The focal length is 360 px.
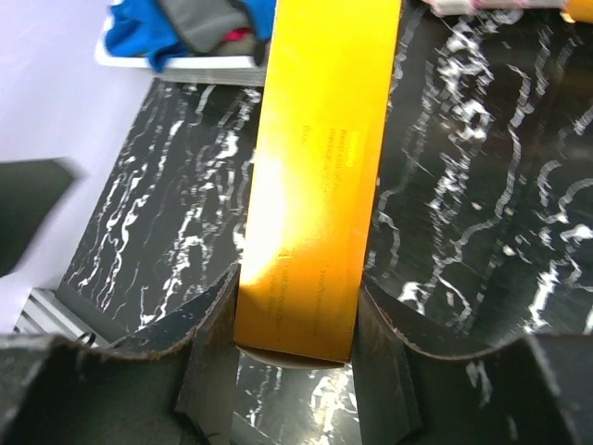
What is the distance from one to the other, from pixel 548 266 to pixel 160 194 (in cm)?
48.8

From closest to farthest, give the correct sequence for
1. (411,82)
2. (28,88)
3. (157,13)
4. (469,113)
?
(469,113), (411,82), (157,13), (28,88)

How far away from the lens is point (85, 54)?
0.583 m

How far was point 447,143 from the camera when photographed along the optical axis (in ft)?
1.192

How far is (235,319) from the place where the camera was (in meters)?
0.116

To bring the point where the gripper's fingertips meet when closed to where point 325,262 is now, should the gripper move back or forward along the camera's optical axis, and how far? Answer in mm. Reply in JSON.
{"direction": "back", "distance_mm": 35}

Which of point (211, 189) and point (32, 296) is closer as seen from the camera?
point (211, 189)

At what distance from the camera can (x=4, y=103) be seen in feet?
1.713

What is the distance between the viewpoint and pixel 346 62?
0.371ft

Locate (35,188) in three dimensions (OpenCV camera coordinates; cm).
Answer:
(-12.8, -1.8, 17.4)

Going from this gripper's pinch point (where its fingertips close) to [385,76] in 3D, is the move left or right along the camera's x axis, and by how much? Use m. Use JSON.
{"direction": "right", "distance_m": 0.029}

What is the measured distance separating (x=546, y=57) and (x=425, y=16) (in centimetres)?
14.1

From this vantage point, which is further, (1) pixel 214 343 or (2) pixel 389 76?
(2) pixel 389 76

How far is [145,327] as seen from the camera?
8.7 cm

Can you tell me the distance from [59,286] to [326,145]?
2.137 feet

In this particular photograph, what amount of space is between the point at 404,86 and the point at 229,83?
0.822ft

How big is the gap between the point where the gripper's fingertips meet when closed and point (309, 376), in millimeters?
254

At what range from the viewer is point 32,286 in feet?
2.077

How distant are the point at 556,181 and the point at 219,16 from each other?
38.0 cm

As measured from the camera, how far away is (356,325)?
11.8 centimetres

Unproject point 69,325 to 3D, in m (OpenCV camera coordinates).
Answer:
(-0.359, 0.154, 0.558)

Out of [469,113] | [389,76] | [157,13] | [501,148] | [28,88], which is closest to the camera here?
[389,76]

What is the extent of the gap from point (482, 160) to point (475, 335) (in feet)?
1.021

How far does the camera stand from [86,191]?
620mm

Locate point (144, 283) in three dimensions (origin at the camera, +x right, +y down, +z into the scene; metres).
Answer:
(-0.220, 0.080, 0.509)

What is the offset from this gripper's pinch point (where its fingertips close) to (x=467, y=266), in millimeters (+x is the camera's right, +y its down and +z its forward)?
(153, 17, 177)

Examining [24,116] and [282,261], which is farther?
[24,116]
